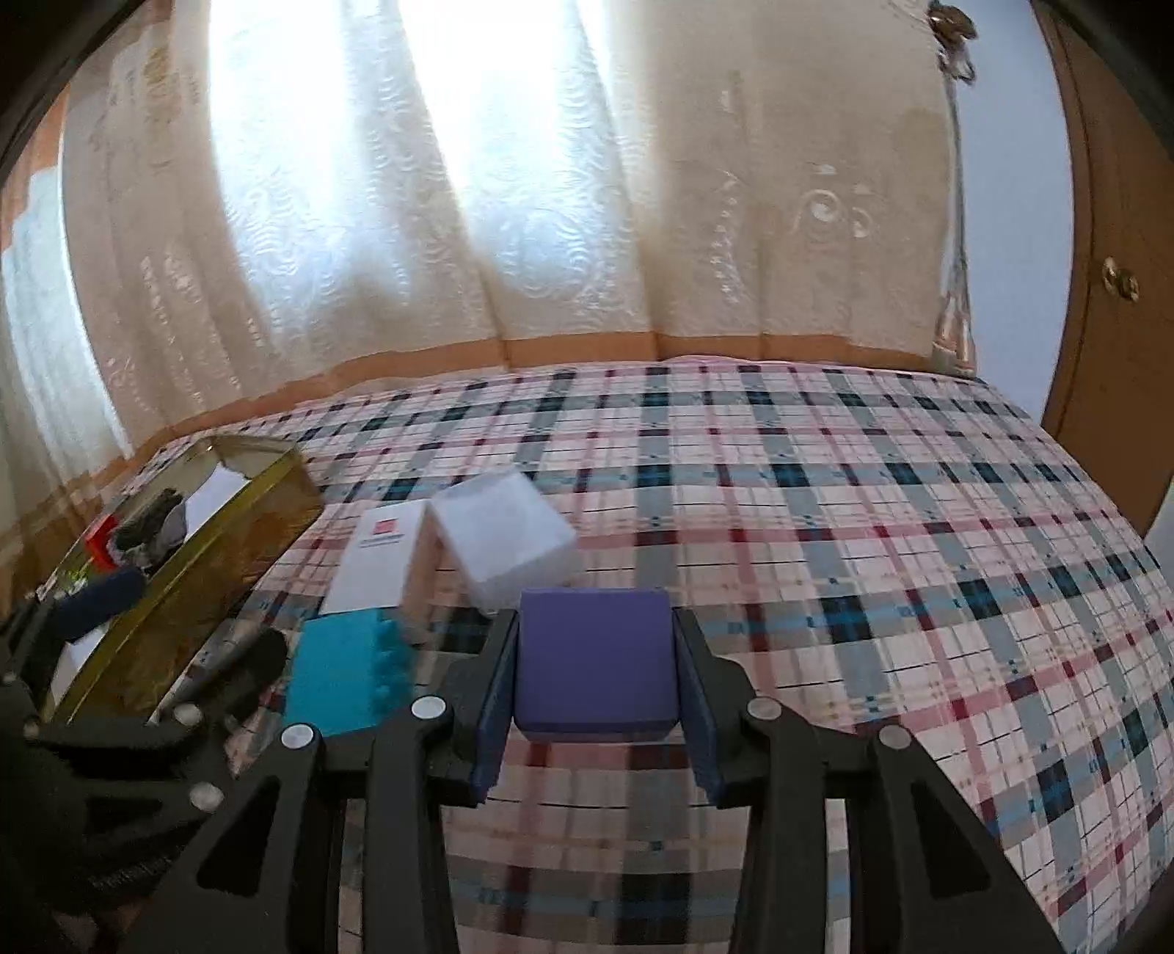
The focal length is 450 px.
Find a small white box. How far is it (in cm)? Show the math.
Position in the image: (507, 541)
Edge pixels: (454, 560), (556, 511)
Size in pixels = √((556 - 454)² + (560 - 511)²) = 113 px
Actual size ≈ 5.3 cm
Distance from the camera = focal length · actual size / size in pixels = 450 · 5.3 / 113 = 21.1 cm
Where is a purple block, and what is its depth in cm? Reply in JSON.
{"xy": [596, 660], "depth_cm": 10.3}
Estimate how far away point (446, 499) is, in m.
0.23
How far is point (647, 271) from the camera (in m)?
0.36
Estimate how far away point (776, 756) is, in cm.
6.1
